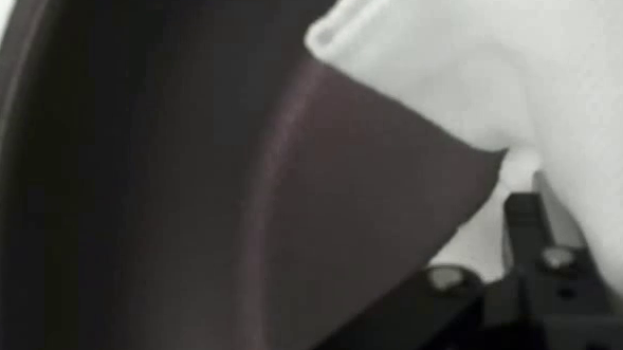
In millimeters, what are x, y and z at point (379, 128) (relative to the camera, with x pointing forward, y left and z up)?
(186, -16, 11)

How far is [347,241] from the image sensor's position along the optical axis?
0.196 m

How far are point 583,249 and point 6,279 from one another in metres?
0.117

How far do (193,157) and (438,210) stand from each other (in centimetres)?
5.9

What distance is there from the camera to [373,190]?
19.0cm

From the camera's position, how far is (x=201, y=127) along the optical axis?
0.185 meters

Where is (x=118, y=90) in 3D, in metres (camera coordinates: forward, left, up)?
(0.170, 0.039, 0.018)

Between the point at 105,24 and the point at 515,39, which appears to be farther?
the point at 105,24

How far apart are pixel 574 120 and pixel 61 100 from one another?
100 mm

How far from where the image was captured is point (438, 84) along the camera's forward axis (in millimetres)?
154

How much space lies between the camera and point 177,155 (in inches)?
7.31

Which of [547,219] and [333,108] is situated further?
[333,108]

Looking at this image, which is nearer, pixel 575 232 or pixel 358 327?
pixel 358 327

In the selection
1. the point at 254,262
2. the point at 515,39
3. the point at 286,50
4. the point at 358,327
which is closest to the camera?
the point at 358,327

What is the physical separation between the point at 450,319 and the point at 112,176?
0.096 meters

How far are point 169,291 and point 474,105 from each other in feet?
0.293

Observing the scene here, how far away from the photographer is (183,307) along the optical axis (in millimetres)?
201

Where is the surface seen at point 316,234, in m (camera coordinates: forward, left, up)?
(0.198, -0.002, -0.015)

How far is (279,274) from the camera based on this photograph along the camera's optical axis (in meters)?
0.204

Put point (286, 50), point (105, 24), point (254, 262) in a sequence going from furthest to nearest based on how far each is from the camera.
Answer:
point (254, 262) > point (286, 50) > point (105, 24)

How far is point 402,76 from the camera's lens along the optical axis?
155mm

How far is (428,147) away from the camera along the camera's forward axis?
18.2 centimetres

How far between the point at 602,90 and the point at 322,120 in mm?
83
